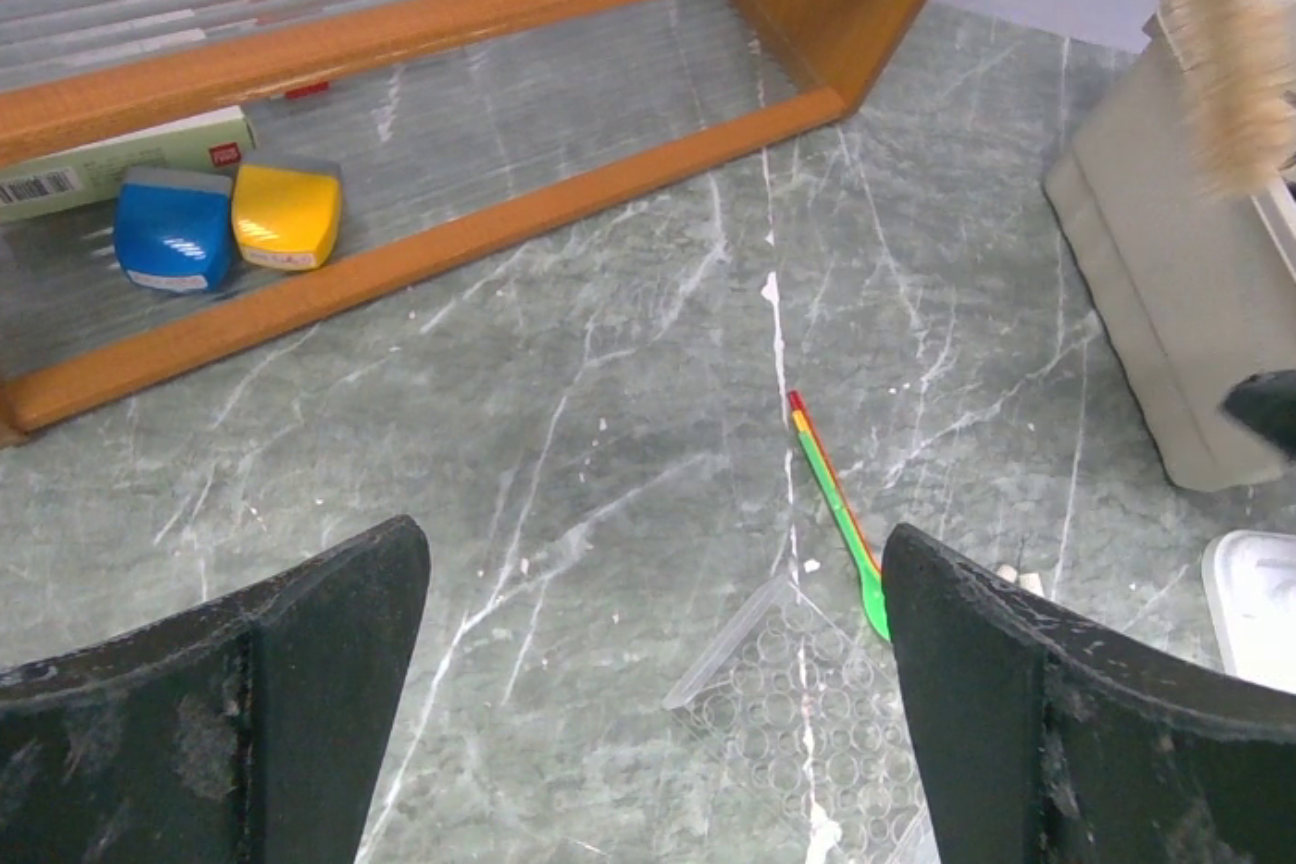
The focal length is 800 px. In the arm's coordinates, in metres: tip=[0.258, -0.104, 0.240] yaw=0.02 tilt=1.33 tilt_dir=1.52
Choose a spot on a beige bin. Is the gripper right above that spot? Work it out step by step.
Beige bin: pixel (1267, 282)
Spot straight below the gripper: (520, 692)
Offset right in the picture ≈ 0.342 m
Offset up in the picture ≈ 0.201 m
Picture right, in the arm's axes = (cos(yaw), sin(yaw)) = (cos(0.02), sin(0.02)) = (1.000, 0.020)
Picture up, in the arm's axes = (-sin(yaw), cos(yaw)) = (-0.020, 1.000)
Move = offset right × picture right + offset up × picture up = 0.342 × (1.000, 0.020) + 0.201 × (-0.020, 1.000) = (0.338, 0.208) m
New position = tip + move = (0.258, -0.104) + (0.338, 0.208) = (0.596, 0.104) m
Distance to move = √(0.338² + 0.208²) = 0.397 m
Lined up (within 0.02 m)? 0.397 ≥ 0.02, so no
